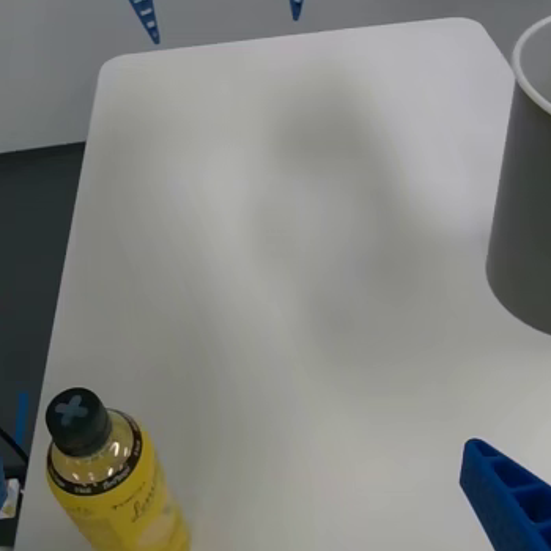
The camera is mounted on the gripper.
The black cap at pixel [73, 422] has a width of 0.03 m.
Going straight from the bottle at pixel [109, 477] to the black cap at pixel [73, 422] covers 0.04 m.
